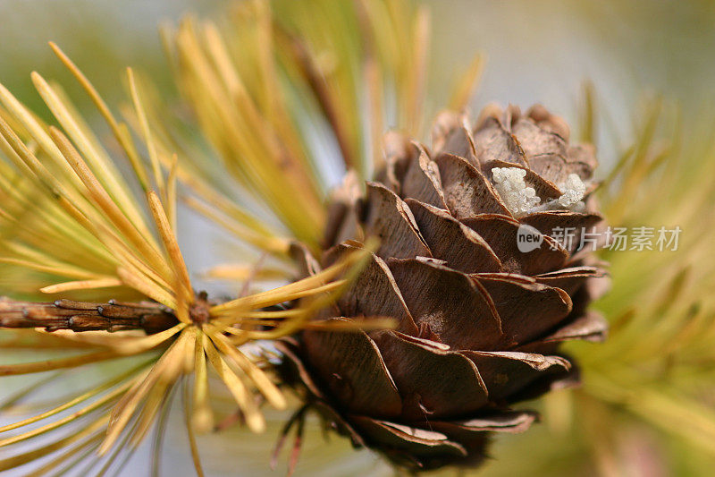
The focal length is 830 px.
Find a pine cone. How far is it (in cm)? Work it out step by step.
Location: (456, 288)
Edge pixels: (378, 449), (542, 108)
Size in the image = √((542 - 378)² + (449 - 108)²) = 378 px
Physical size ≈ 3.0 cm
Distance from the camera = focal length · physical size / size in the image = 830 · 3.0 / 378 = 6.6 cm
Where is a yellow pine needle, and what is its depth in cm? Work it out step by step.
Location: (90, 150)
Edge pixels: (33, 72), (147, 233)
Size in the image = √((147 - 33)² + (233 - 72)²) = 197 px
Physical size ≈ 1.6 cm
Distance from the camera = focal length · physical size / size in the image = 830 · 1.6 / 197 = 6.7 cm
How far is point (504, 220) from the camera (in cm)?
6.2
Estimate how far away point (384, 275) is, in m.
0.063
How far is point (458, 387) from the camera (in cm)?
6.5
